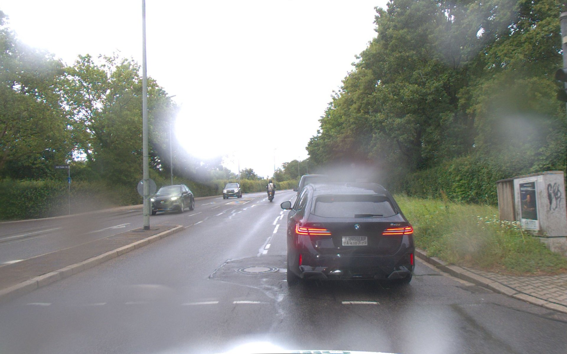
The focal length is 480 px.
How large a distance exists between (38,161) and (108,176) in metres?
12.7

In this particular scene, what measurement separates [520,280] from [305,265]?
10.6 ft

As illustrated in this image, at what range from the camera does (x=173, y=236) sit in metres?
14.1

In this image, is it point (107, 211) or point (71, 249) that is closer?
point (71, 249)

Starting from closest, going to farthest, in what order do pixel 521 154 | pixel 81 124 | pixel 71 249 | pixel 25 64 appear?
pixel 71 249, pixel 521 154, pixel 25 64, pixel 81 124

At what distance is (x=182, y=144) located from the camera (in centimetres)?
5570

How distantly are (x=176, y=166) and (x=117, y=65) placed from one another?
12351 millimetres

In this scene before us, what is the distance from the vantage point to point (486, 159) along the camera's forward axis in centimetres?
2043

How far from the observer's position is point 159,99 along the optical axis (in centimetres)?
4338

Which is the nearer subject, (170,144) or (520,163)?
(520,163)

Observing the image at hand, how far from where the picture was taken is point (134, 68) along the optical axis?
136ft

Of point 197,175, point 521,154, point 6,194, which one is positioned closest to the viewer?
point 521,154

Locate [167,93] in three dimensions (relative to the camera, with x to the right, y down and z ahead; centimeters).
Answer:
(-1314, -830, 5182)

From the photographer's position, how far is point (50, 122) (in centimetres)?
3317

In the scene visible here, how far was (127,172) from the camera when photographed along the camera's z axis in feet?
133

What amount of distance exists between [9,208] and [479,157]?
2976 centimetres

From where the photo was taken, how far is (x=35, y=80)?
32.3m

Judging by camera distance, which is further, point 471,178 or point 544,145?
point 471,178

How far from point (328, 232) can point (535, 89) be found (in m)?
14.7

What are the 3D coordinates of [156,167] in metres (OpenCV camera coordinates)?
(-15.26, -0.78, 55.41)

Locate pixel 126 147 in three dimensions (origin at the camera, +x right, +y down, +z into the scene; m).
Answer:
(-15.07, -2.40, 44.38)

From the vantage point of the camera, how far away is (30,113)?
32.6 metres

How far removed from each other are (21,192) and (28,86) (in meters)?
7.07
